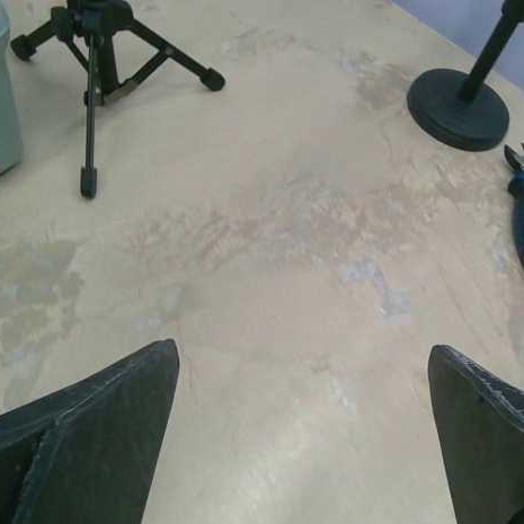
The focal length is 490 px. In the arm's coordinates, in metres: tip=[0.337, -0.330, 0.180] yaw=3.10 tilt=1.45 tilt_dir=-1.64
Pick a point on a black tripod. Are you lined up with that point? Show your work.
Black tripod: at (92, 27)
Where the gripper would land, going straight down: (251, 474)
Error right in the image ≈ -0.137 m
Error up in the image ≈ 0.251 m
Image right, in the arm's axes = (cos(yaw), sin(yaw)) = (cos(3.10), sin(3.10)) = (-0.999, 0.042)
Image up, in the arm's axes = (-sin(yaw), cos(yaw)) = (-0.042, -0.999)
Move = error right × image right + error up × image up = -0.137 × (-0.999, 0.042) + 0.251 × (-0.042, -0.999) = (0.126, -0.257) m
Goal = tip + move = (0.337, -0.330) + (0.126, -0.257) = (0.463, -0.587) m
Length of the move = √(0.126² + (-0.257)²) = 0.286 m
Lined up (within 0.02 m)? 0.286 ≥ 0.02, so no
